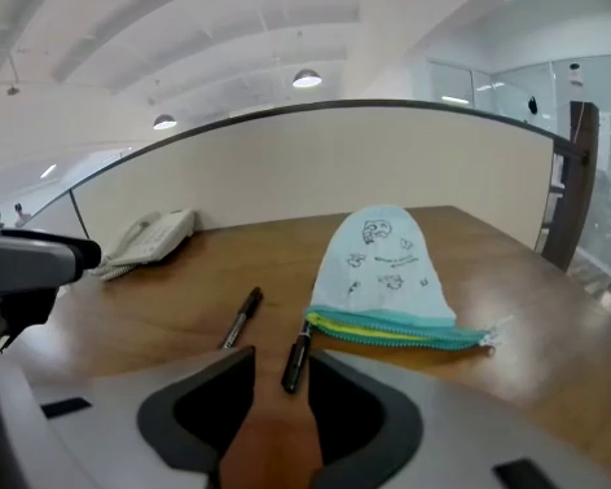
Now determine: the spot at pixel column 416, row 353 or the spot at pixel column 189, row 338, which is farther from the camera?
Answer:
The spot at pixel column 189, row 338
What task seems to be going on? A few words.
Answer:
Gripper picking up a pen
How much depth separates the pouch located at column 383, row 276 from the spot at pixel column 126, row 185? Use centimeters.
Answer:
About 24.9 cm
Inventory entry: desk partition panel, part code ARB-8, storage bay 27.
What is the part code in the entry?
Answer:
The part code is ARB-8.
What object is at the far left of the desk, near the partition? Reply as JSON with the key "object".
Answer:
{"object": "telephone"}
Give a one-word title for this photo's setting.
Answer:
Office
